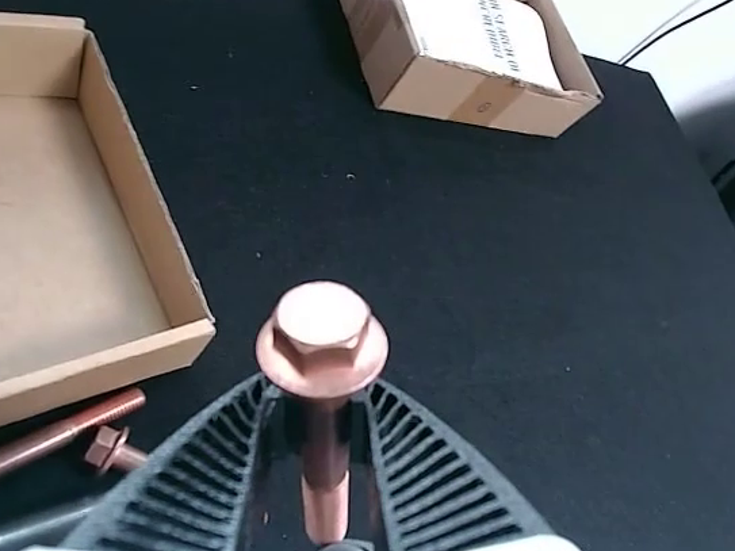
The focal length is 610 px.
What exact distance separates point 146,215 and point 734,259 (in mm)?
585

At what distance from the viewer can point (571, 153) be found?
2.036 feet

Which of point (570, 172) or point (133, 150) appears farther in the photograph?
point (570, 172)

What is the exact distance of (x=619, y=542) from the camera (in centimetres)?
33.6

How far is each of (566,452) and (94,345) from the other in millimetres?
268

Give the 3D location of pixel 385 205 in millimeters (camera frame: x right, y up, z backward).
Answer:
(13, 51, -440)

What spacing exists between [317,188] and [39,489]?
0.247 m

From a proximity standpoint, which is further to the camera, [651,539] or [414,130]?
[414,130]

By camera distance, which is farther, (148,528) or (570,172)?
(570,172)

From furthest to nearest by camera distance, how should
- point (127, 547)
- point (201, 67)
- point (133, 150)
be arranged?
point (201, 67) → point (133, 150) → point (127, 547)

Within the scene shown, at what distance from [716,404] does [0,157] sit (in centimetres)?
49.9

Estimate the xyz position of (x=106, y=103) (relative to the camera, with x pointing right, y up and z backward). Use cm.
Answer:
(-14.5, 9.5, -34.8)

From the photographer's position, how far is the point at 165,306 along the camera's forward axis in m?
0.310

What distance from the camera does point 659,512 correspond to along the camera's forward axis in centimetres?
36.2

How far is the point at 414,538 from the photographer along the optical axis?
0.085 meters

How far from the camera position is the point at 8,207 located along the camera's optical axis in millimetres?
311

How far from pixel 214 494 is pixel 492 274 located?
14.51 inches

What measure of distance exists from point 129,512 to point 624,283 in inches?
19.28

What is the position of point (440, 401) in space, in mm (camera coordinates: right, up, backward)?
(42, -72, -348)

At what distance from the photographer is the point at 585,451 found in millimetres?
370

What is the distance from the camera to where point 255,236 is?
0.370 metres

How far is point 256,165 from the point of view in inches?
16.15

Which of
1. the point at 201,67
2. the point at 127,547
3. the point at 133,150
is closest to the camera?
the point at 127,547
